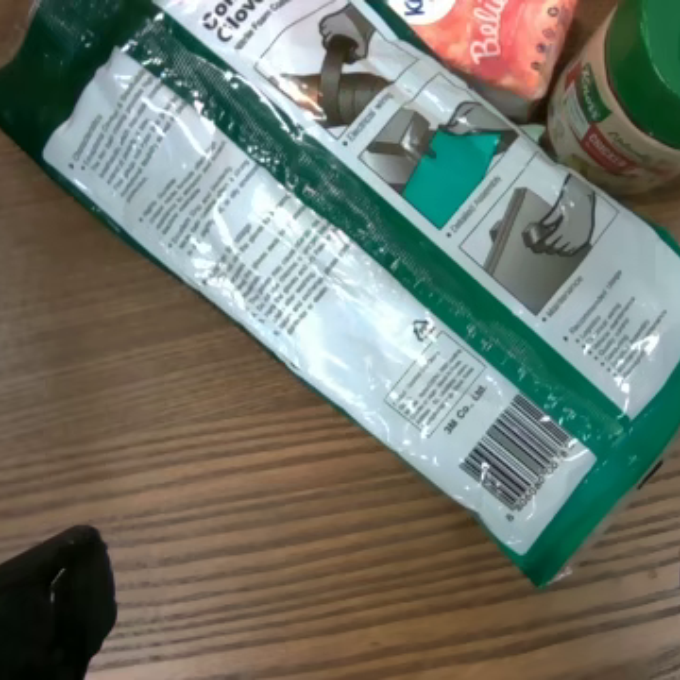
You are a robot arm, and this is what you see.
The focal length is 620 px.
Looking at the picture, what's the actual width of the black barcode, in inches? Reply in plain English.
It measures about 1.4 inches.
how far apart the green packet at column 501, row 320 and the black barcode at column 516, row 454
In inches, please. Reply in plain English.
Around 2.0 inches, point to point.
